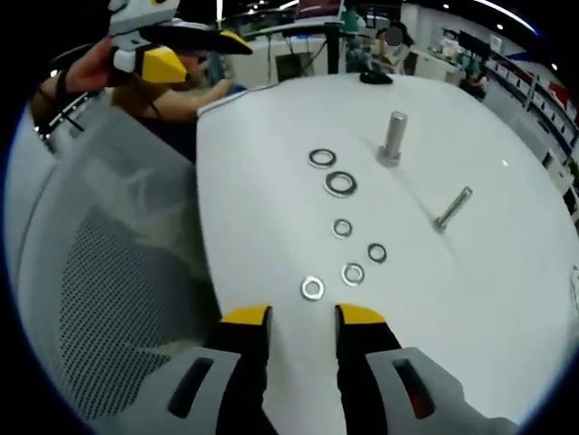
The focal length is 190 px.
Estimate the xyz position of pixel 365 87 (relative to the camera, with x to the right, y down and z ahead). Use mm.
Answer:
(174, -334, 370)

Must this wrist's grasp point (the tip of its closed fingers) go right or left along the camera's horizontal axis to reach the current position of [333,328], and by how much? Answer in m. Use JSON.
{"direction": "right", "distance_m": 0.024}

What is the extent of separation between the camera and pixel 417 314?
12.2 centimetres

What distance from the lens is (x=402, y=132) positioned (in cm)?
17.5

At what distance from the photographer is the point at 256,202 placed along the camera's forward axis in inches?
7.72

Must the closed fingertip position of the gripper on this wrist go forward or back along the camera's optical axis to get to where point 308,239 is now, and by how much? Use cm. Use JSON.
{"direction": "forward", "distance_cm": 4.4}

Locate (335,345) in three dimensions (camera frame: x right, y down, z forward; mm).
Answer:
(29, 92, 119)

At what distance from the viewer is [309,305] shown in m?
0.138

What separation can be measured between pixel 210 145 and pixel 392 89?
1.536ft

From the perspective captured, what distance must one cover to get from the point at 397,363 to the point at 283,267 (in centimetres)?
11.9

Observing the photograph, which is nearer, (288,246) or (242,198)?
(288,246)

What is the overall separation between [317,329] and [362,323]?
62 mm

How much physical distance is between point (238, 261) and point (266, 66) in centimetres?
212.3

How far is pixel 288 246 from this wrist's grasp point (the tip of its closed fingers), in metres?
0.059

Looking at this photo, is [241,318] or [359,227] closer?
[241,318]

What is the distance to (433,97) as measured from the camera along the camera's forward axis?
1.222 feet

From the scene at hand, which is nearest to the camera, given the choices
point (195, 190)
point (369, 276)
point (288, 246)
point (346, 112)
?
point (369, 276)

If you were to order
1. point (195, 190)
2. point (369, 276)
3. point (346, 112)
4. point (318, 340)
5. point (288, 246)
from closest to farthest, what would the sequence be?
point (318, 340), point (369, 276), point (288, 246), point (195, 190), point (346, 112)

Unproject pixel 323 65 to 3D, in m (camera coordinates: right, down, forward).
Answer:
(0.290, -1.660, 1.536)

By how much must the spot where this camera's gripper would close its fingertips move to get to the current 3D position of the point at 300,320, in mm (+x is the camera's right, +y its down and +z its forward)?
(0, 13, 7)

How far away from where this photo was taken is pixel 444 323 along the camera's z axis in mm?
112

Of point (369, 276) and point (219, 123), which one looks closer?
point (369, 276)

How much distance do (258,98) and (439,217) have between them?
40.6 cm

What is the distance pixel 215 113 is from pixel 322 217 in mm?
343

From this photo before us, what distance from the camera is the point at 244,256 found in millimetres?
165

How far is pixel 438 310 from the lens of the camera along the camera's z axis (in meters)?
0.120

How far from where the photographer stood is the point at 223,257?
0.166 meters
